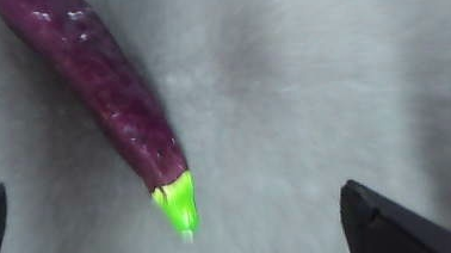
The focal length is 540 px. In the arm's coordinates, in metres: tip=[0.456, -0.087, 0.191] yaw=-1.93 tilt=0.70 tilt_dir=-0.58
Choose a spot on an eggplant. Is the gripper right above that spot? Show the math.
Eggplant: at (36, 0)
Where the gripper would land: (120, 241)
Error right in the image ~ -0.050 m
Error up in the image ~ 0.119 m
Image right, in the arm's axes = (cos(yaw), sin(yaw)) = (cos(-1.93), sin(-1.93)) = (-0.352, -0.936)
Image up, in the arm's axes = (-sin(yaw), cos(yaw)) = (0.936, -0.352)
Move = error right * image right + error up * image up = -0.050 * (-0.352, -0.936) + 0.119 * (0.936, -0.352) = (0.129, 0.005) m
Goal = tip + move = (0.456, -0.087) + (0.129, 0.005) = (0.585, -0.082) m
Length of the move = sqrt(0.129**2 + 0.005**2) = 0.129 m
Lined up (within 0.02 m)? 0.129 >= 0.02, so no
